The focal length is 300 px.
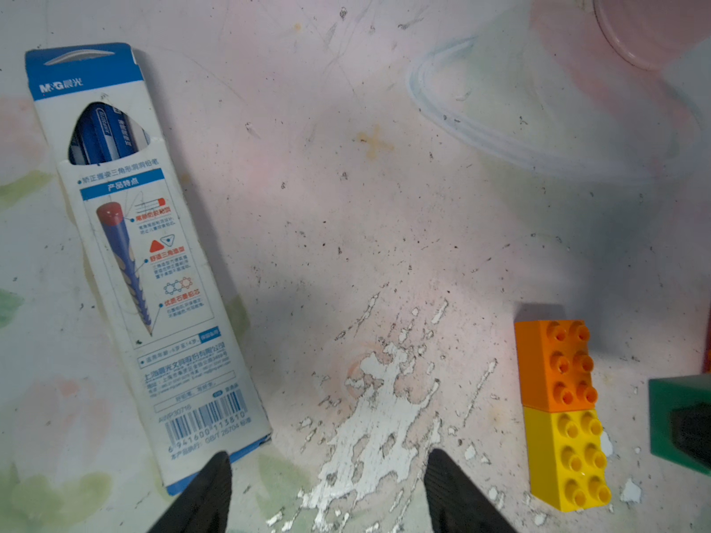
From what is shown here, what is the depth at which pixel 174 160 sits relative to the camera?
0.157m

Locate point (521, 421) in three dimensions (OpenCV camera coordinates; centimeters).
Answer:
(10.1, 8.9, 18.8)

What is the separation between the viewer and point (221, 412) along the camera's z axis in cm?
12.6

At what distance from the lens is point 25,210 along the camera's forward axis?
132mm

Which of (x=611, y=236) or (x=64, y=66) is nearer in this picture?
(x=64, y=66)

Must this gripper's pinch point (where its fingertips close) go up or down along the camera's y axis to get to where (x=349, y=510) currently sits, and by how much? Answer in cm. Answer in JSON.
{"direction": "down", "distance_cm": 6.2}

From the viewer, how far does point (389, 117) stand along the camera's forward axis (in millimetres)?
200

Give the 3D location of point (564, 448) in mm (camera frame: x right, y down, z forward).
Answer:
(115, 95, 172)

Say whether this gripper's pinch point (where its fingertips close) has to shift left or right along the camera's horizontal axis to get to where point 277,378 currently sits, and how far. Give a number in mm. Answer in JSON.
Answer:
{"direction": "left", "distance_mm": 33}

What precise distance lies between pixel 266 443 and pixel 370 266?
10.4 centimetres

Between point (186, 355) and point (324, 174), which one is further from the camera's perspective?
point (324, 174)

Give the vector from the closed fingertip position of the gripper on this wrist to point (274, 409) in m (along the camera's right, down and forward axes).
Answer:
(-0.034, 0.013, 0.055)

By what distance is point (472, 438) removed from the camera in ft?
0.578

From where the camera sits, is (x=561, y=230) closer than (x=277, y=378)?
No

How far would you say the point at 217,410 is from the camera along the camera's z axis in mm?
125

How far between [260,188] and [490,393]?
6.96 inches

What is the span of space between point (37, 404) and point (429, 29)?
11.98 inches

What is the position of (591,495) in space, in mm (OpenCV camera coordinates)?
(129, 118, 169)

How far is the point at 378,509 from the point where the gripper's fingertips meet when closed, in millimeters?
91

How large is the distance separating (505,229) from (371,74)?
0.130m

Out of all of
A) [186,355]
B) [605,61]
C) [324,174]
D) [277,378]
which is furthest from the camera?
[605,61]

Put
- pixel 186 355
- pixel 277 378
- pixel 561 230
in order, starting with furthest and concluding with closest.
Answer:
pixel 561 230, pixel 277 378, pixel 186 355

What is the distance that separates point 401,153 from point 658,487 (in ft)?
0.875

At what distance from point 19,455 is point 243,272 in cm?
12.1

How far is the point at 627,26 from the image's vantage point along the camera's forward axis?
261 millimetres

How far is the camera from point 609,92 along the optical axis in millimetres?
262

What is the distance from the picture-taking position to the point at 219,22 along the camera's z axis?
0.179 meters
